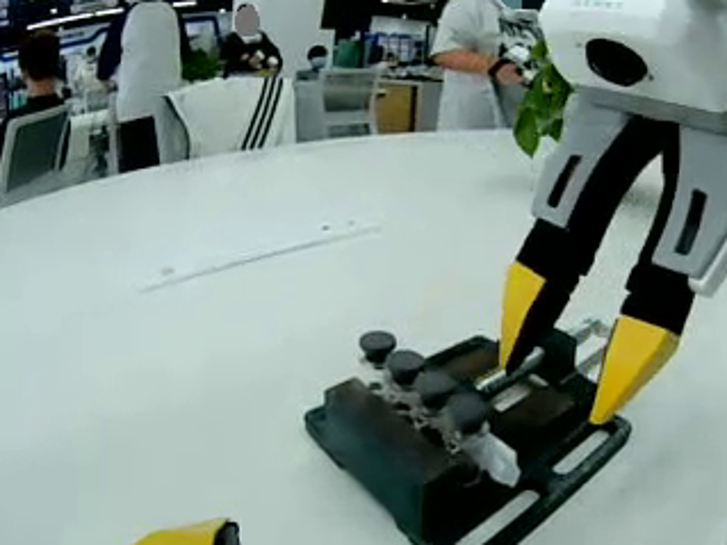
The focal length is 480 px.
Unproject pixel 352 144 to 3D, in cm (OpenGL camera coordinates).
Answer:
(-3.6, 30.9, -115.2)

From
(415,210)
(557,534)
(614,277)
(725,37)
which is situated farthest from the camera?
(415,210)

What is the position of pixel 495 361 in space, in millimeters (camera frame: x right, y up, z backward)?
(82, -55, -289)

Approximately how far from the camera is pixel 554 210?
0.199m

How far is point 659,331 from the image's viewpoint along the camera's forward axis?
158 millimetres

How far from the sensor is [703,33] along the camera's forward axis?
4.39 inches

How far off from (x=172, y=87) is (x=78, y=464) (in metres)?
2.021

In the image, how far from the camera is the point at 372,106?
9.826 feet

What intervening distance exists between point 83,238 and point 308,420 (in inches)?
20.68

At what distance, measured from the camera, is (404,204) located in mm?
694

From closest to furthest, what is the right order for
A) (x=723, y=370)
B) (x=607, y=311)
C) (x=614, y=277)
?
(x=723, y=370), (x=607, y=311), (x=614, y=277)

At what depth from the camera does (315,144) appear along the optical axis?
113.8cm

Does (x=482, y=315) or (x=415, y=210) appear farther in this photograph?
(x=415, y=210)

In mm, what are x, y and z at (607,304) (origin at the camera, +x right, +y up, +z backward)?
(229, -28, -414)

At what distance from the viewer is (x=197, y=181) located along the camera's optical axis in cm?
84.7

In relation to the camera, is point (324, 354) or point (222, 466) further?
point (324, 354)

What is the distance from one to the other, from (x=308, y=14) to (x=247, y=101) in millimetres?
4269

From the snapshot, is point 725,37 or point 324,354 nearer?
point 725,37

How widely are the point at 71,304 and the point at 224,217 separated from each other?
0.258m

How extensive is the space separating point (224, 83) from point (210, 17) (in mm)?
5103

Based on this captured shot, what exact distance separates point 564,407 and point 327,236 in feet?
1.235

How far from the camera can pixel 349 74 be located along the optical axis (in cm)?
283.4

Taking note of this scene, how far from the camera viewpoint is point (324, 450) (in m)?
0.260
